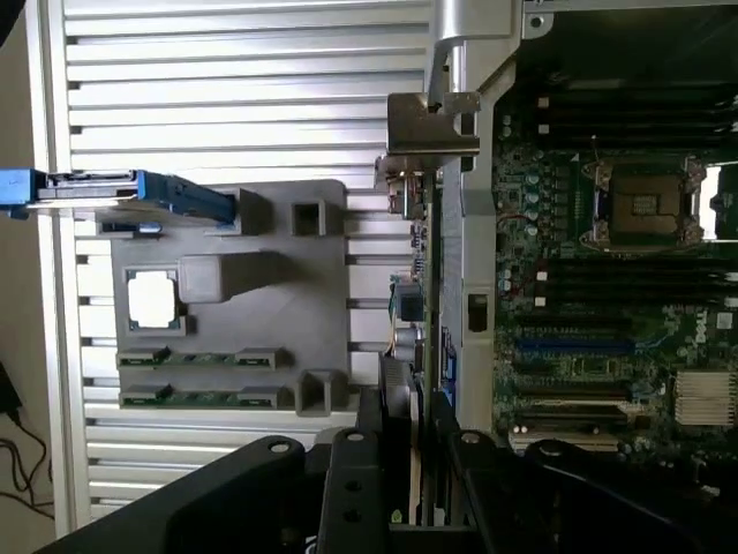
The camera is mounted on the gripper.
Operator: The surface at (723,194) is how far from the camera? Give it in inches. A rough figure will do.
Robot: The depth is 14 inches.
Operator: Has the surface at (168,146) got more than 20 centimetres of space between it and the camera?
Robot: yep
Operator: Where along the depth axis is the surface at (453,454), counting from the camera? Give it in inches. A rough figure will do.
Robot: Somewhere near 4 inches.
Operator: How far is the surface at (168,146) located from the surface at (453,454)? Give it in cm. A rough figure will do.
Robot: Close to 41 centimetres.
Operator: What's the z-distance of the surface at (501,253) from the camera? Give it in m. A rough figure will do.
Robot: 0.38 metres from the camera.
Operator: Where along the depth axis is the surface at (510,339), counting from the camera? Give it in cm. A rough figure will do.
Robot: It's 38 centimetres away.
